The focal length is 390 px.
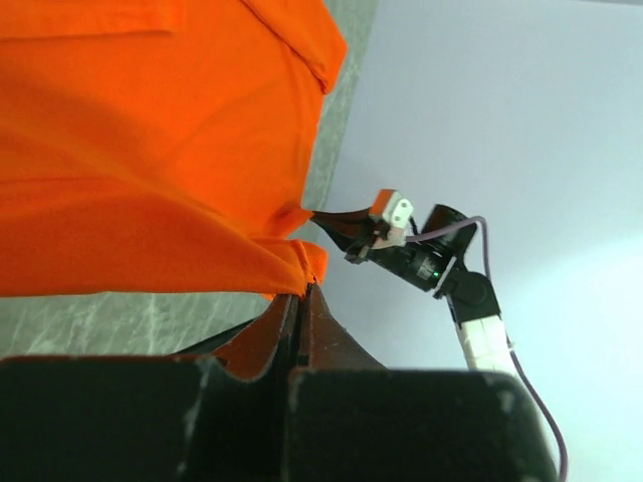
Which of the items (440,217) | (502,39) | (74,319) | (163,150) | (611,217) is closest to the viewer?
(74,319)

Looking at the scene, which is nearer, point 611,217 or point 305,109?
point 305,109

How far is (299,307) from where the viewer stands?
116 mm

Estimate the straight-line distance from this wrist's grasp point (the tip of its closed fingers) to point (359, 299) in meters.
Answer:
0.725

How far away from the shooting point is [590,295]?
0.735m

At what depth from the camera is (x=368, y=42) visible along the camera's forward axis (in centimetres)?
82.2

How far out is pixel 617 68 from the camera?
0.727 metres

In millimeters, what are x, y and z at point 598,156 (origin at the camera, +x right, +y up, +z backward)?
(525, 165, -733)

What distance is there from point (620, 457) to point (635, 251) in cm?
38.0

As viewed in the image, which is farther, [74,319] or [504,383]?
[74,319]

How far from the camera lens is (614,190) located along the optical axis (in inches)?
28.55

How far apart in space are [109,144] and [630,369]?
893 millimetres

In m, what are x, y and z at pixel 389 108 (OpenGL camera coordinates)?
(0.148, 0.287, -0.836)

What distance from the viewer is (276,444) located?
2.50 inches

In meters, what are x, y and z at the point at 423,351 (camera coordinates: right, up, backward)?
(0.218, -0.229, -0.828)

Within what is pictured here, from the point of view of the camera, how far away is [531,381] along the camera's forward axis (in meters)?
0.765

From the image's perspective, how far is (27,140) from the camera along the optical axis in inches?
8.04

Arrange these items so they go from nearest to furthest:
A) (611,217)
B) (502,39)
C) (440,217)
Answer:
(440,217)
(611,217)
(502,39)

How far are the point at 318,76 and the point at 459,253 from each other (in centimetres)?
32.6

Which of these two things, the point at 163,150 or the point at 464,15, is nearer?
the point at 163,150

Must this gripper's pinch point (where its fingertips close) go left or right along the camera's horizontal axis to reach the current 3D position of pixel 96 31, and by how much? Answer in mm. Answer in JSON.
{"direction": "left", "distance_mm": 123}

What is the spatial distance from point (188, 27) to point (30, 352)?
0.257 meters

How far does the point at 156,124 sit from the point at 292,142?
0.285 meters

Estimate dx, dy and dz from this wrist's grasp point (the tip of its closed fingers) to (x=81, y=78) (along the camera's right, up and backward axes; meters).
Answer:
(-0.134, 0.115, -0.080)

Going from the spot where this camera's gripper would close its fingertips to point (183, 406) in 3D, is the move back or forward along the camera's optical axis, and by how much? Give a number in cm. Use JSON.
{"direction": "back", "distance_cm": 11.7}

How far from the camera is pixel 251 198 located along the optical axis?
49.0 cm

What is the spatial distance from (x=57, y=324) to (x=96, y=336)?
0.136 feet
